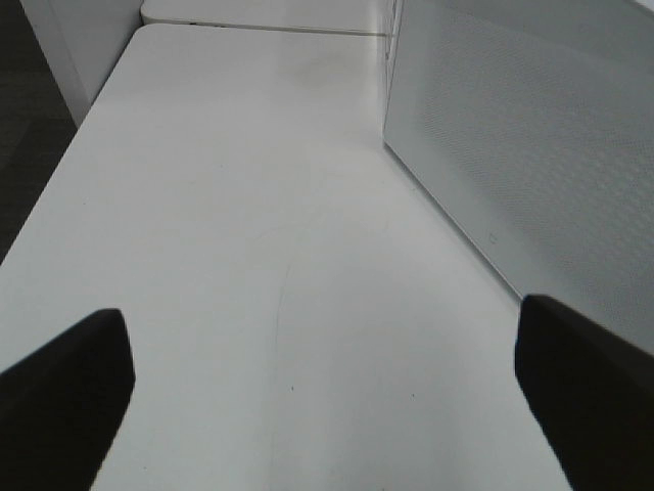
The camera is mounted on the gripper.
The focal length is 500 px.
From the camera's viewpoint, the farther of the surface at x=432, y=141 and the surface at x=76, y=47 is the surface at x=76, y=47.
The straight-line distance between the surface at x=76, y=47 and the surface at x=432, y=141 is 40.7 cm.
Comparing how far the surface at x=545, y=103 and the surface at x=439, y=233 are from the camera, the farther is the surface at x=439, y=233.
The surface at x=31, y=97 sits 171.9 cm from the camera.
